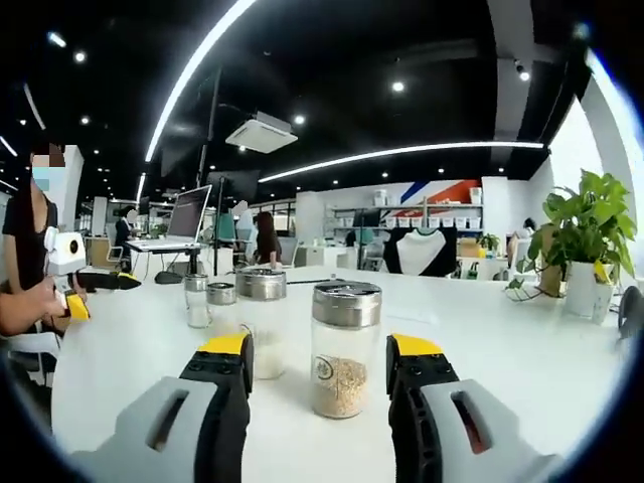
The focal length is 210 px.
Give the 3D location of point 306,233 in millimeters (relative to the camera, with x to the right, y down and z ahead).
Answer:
(-381, -212, 5954)

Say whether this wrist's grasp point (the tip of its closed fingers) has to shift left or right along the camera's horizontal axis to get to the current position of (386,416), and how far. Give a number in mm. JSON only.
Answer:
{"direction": "right", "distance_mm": 49}

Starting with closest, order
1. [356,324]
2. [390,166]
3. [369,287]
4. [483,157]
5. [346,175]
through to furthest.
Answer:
[356,324]
[369,287]
[483,157]
[390,166]
[346,175]

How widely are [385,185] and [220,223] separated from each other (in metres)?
4.633

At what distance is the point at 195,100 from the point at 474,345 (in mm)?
1189

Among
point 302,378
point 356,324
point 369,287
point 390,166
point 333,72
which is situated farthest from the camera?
point 390,166

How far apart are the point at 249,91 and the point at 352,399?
335.4 cm

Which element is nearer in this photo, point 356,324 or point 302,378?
point 356,324

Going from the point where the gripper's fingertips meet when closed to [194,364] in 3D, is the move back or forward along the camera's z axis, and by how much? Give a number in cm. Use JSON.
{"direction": "back", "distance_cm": 7.0}

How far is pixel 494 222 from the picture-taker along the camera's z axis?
339.8 centimetres

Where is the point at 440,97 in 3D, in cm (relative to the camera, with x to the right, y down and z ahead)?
(169.1, -203.4, 212.2)

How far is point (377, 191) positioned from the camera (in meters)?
5.230

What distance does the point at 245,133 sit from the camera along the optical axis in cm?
283.8

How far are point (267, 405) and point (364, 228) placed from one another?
3.887 m

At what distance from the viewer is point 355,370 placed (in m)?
0.136

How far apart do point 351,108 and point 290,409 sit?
3537 mm

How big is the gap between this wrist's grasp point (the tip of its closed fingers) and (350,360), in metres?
0.033

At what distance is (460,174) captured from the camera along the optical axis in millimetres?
4076

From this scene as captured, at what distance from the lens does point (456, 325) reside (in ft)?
1.077

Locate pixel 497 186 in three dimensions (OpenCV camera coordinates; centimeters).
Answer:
(396.2, -122.5, 340.0)

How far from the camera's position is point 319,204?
6.182 meters

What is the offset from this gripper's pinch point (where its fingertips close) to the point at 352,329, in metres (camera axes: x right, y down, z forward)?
(0.011, 0.005, 0.007)

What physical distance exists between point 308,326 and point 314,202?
592.6cm

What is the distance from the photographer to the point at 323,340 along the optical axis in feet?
0.459

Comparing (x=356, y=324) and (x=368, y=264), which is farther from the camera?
(x=368, y=264)

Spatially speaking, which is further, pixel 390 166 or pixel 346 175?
pixel 346 175

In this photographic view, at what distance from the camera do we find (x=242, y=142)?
3.151m
